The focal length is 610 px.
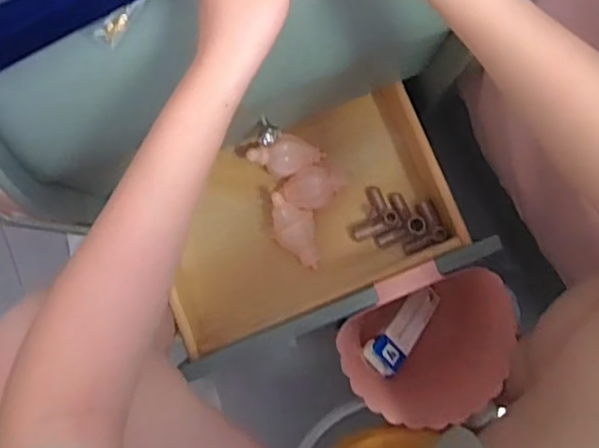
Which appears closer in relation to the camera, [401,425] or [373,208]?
[401,425]

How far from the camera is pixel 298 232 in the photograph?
27.59 inches

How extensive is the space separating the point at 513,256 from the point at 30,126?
2.032 feet

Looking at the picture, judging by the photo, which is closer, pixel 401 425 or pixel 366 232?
pixel 401 425

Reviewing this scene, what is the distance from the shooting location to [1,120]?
456 millimetres

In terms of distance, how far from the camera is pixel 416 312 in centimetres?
75.6

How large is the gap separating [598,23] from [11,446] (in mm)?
460

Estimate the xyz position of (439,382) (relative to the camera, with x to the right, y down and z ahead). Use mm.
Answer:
(155, 172, 692)

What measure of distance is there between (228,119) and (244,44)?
44 millimetres

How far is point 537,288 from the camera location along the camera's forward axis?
2.682 ft

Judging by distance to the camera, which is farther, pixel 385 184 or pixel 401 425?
pixel 385 184

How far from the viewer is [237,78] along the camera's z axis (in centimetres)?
34.7

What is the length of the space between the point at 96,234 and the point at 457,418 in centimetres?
45.8

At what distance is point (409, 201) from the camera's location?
746mm

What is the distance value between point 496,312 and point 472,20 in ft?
1.352

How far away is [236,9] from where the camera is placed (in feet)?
1.136

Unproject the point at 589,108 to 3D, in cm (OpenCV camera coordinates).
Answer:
(15.3, -6.1, 31.2)

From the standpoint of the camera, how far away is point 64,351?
0.335 meters

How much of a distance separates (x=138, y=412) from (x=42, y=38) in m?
0.280

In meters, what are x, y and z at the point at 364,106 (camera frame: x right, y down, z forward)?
(0.084, -0.152, 0.775)

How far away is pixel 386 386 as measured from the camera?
700 mm
